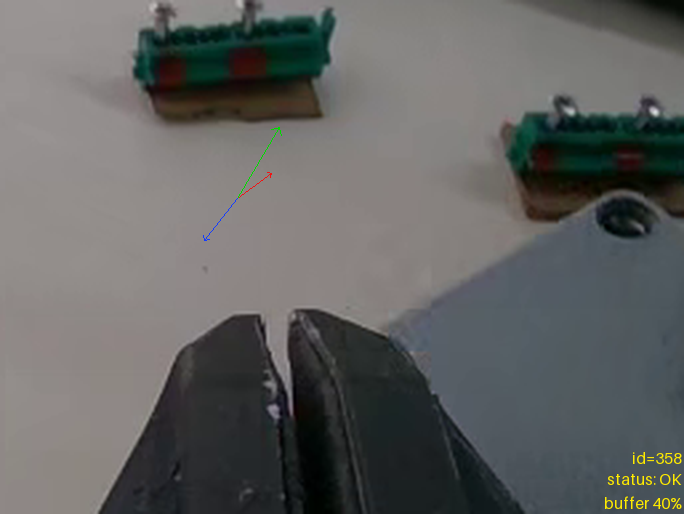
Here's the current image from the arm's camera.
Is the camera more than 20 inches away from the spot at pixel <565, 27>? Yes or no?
No
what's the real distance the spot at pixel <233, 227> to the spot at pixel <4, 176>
2.0 inches
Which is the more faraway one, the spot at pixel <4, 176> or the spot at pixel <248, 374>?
The spot at pixel <4, 176>
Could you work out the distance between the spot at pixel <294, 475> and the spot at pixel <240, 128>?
7.3 inches
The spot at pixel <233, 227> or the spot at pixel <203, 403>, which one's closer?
The spot at pixel <203, 403>
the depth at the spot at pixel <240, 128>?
9.8 inches
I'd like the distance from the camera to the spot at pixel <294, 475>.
2.8 inches
